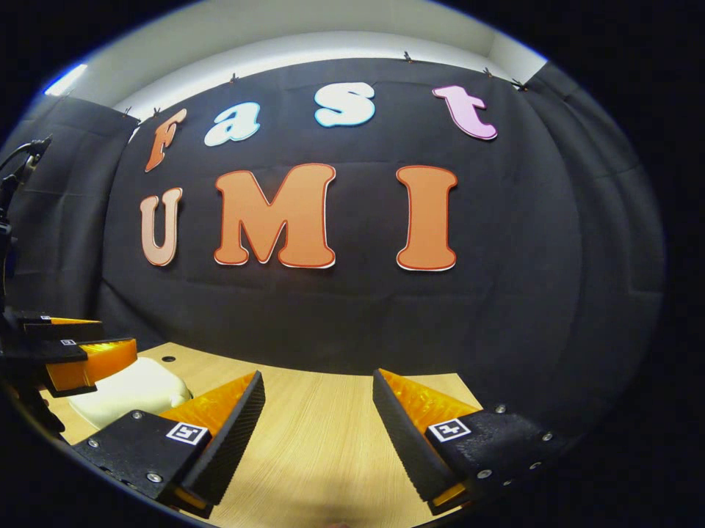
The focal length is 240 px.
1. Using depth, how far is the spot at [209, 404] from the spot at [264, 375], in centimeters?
59.7 centimeters.
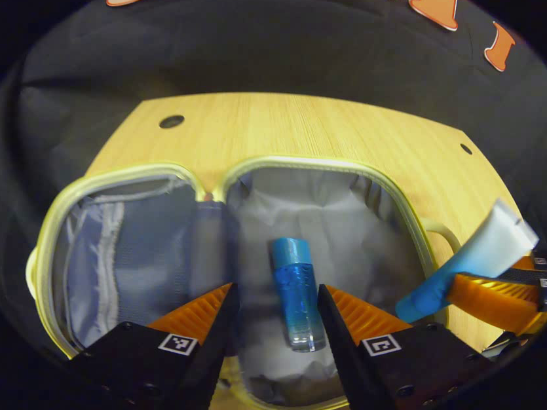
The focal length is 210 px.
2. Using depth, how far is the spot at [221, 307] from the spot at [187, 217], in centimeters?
13.6 centimeters.
